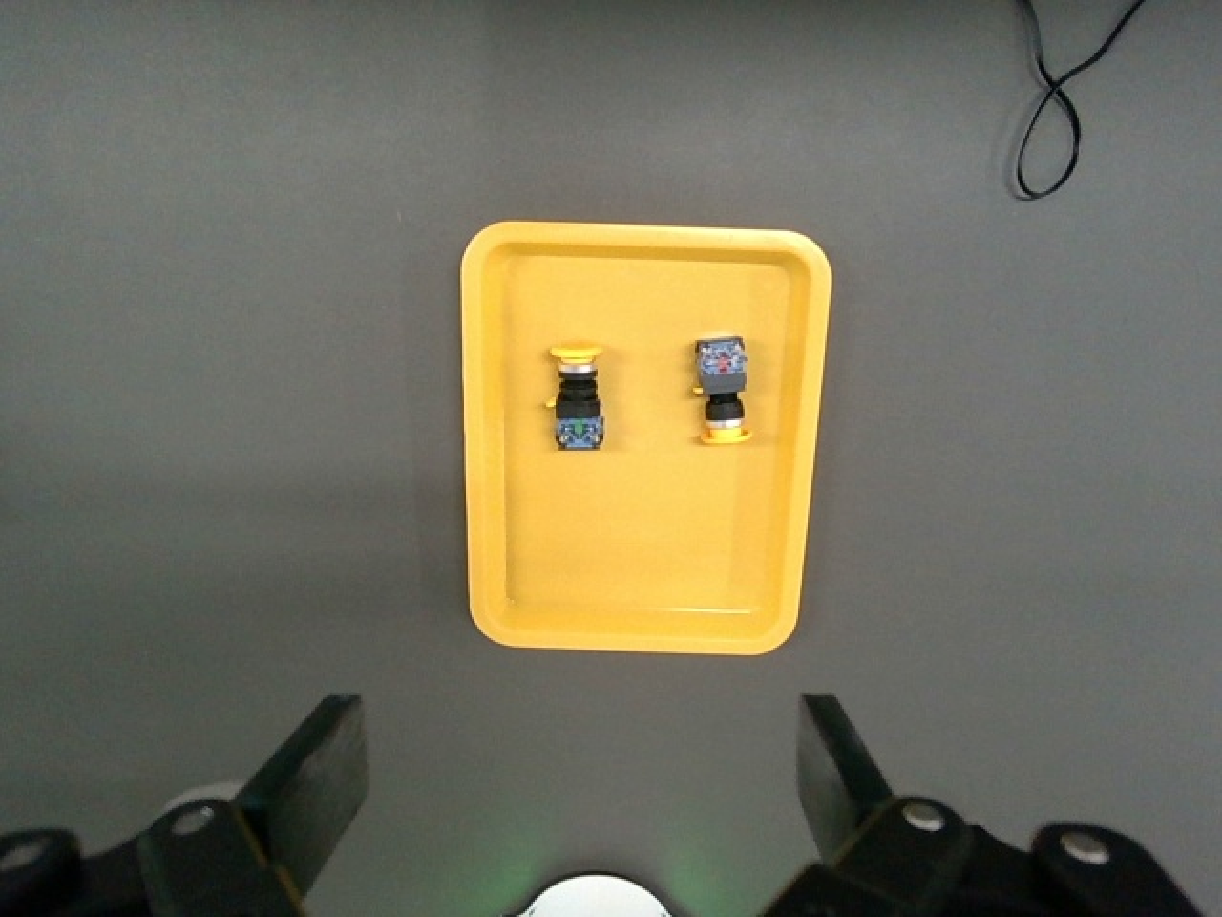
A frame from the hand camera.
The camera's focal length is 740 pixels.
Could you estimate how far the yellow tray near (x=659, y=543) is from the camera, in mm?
609 mm.

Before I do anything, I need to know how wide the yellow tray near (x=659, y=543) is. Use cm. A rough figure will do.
26 cm.

